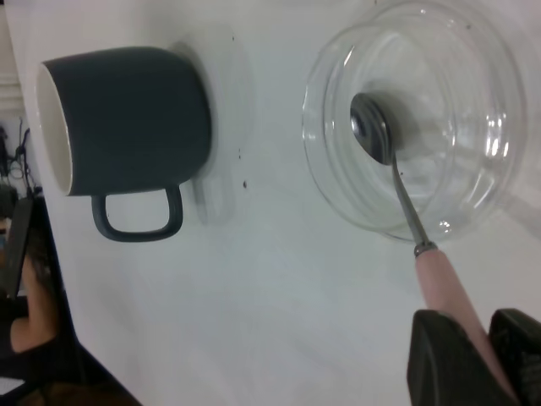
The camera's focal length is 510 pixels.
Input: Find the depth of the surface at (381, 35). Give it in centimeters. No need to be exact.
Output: 20 cm
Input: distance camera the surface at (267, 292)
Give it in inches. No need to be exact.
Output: 12 in
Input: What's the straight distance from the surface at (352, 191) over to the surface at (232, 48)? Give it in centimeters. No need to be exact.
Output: 12 cm
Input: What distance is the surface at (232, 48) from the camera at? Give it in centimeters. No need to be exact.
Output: 29 cm
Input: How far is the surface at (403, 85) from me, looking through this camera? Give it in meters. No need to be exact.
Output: 0.20 m
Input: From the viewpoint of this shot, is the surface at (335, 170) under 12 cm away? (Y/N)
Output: N
